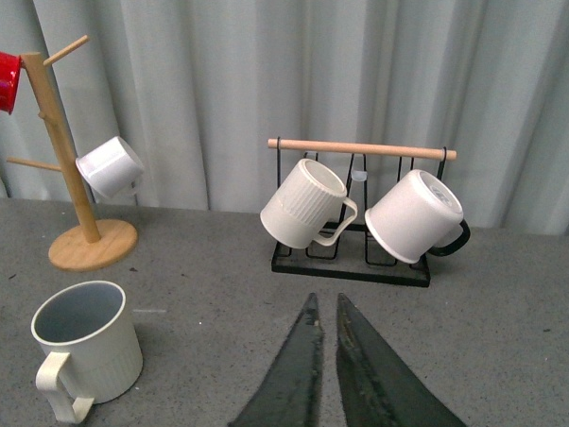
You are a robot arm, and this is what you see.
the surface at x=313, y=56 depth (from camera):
0.575 m
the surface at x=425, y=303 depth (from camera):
0.493 m
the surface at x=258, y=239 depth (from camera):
0.623 m
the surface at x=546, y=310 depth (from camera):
0.480 m
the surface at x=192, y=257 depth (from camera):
0.581 m
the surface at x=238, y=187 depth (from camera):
0.681 m
